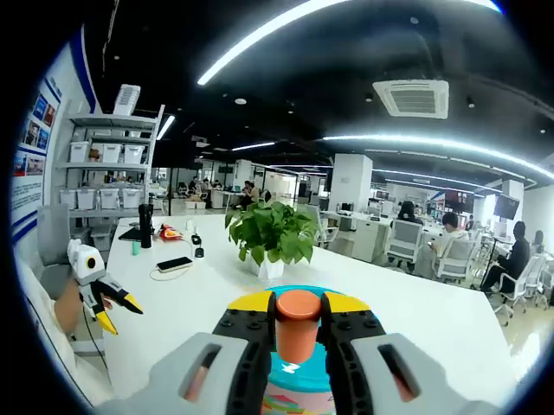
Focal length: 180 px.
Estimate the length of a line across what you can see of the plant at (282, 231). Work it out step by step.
Actual size ≈ 34.0 cm
Endpoints: (230, 233), (315, 231)
Apparent size = √((315 − 230)² + (233 − 231)²) = 85 px
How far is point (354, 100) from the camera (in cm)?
241.2
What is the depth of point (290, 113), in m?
3.35
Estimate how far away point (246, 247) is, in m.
0.71
